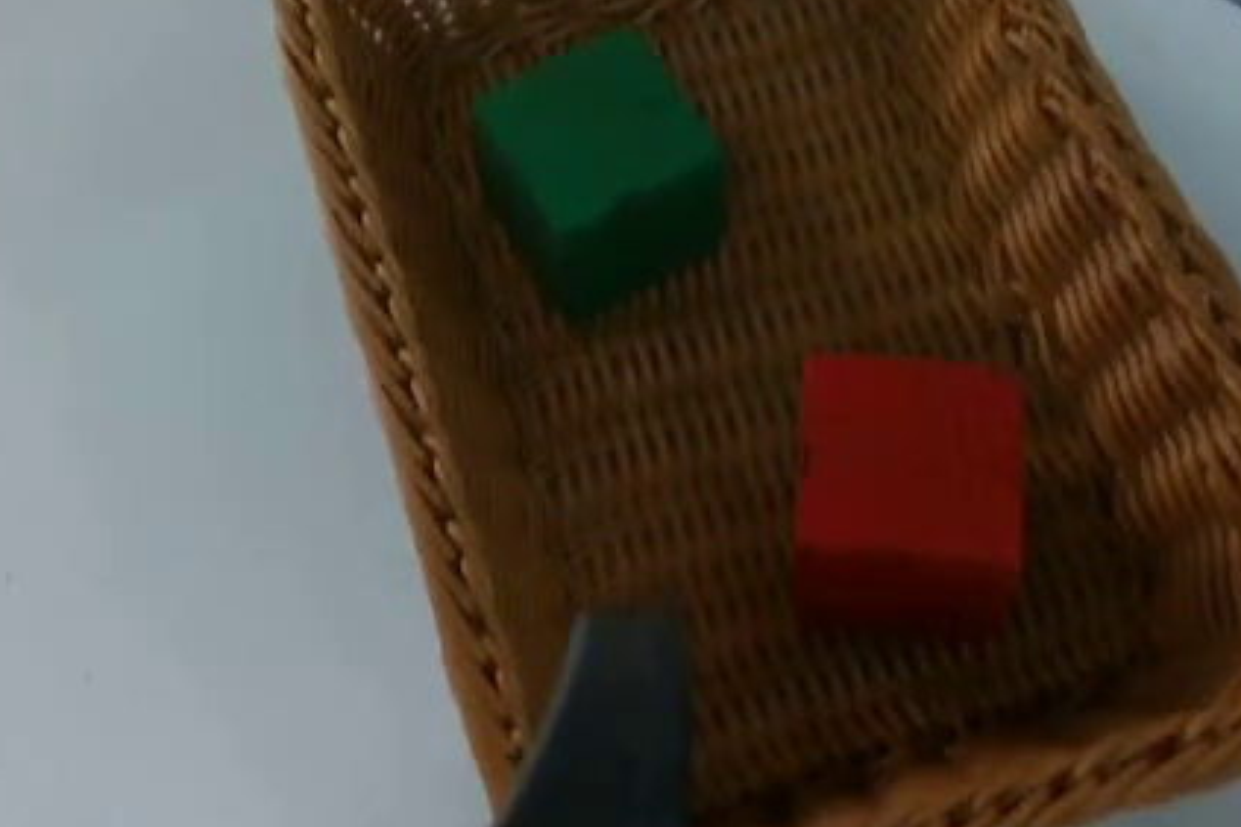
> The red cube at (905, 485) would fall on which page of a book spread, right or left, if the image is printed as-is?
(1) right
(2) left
(1) right
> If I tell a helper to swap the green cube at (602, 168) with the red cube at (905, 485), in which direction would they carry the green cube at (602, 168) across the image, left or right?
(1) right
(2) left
(1) right
